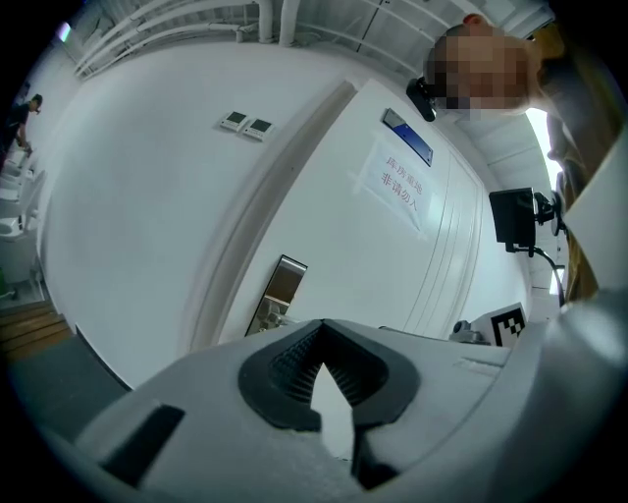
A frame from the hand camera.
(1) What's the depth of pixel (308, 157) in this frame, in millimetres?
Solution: 366
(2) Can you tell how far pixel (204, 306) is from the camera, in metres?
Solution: 0.372
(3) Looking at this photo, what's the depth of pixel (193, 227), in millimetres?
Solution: 378
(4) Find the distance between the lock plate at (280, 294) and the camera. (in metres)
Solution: 0.347
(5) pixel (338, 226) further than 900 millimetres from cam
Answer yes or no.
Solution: no
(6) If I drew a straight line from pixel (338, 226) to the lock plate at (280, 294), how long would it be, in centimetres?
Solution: 22.8
